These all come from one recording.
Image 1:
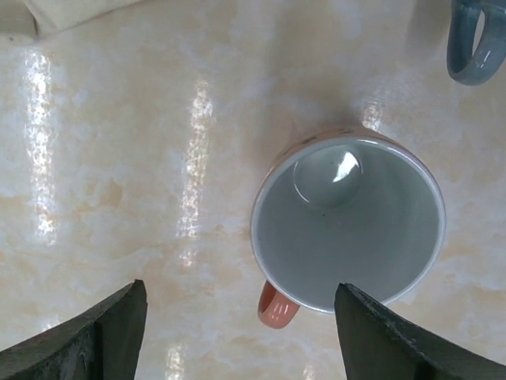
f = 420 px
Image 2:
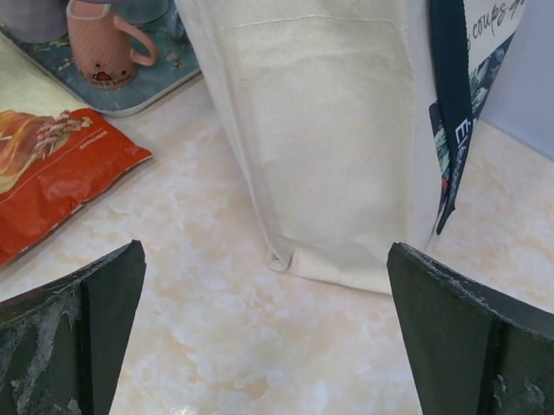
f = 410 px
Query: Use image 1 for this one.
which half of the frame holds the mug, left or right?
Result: right
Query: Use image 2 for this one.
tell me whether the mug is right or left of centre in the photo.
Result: left
